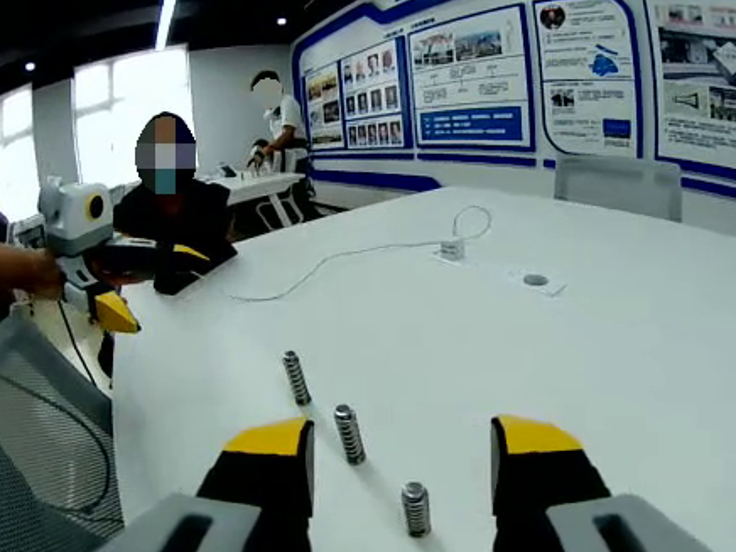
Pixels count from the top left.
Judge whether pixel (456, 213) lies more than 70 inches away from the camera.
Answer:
no
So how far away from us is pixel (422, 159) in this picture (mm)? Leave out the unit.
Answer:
3019
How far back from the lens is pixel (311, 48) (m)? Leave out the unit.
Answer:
3.927
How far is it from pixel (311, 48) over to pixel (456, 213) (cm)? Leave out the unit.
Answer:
421.3
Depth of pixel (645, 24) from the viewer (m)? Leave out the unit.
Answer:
1.122
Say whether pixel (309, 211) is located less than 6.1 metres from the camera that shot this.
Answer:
yes
